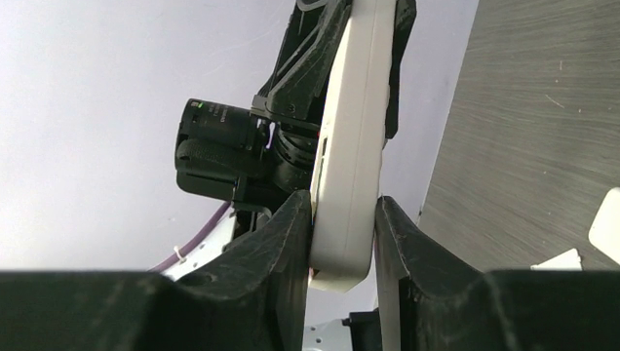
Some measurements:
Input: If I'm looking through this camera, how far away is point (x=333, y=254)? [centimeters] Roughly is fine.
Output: Roughly 13 centimeters
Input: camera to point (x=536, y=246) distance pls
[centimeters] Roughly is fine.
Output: Roughly 42 centimeters
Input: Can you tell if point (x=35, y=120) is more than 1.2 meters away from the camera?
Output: No
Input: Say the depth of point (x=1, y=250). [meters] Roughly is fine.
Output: Roughly 0.74 meters
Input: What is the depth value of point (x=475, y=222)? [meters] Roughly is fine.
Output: Roughly 0.54 meters
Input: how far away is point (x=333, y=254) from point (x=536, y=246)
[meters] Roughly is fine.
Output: Roughly 0.37 meters
